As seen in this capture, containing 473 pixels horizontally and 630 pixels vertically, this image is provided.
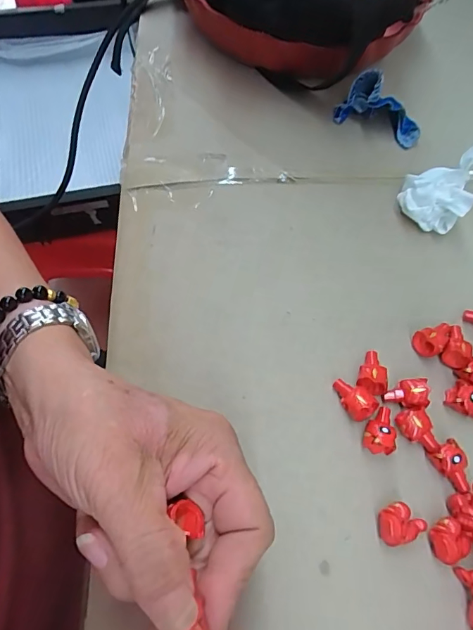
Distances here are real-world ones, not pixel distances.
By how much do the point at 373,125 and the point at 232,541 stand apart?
1.099 feet

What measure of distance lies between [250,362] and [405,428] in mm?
95

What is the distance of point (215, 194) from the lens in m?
0.328

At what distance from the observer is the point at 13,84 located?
0.756 meters

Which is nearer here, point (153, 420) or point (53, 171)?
point (153, 420)

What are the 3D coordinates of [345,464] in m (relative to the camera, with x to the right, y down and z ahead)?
(0.059, 0.081, 0.236)

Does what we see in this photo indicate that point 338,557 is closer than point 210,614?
No

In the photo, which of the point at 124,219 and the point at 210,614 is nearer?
the point at 210,614

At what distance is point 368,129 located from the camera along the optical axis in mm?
364

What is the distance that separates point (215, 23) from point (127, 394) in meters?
0.335

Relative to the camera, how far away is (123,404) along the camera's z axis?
179mm

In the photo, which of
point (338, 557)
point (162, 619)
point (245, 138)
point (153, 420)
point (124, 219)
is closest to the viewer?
point (162, 619)

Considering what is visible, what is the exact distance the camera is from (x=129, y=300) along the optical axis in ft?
0.937

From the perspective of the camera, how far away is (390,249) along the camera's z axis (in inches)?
11.93

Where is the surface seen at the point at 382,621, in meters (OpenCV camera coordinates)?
(0.069, 0.145, 0.205)

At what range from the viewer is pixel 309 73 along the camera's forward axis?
15.04 inches

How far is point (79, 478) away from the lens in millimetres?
161

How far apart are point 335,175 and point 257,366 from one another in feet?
0.549

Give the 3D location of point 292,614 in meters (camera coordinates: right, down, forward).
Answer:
(0.026, 0.141, 0.204)

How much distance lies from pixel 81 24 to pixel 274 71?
1.705 feet

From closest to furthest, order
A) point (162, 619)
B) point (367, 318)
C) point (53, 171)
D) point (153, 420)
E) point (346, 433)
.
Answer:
1. point (162, 619)
2. point (153, 420)
3. point (346, 433)
4. point (367, 318)
5. point (53, 171)

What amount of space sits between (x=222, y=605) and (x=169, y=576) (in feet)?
0.081

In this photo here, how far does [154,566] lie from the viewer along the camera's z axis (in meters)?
0.148
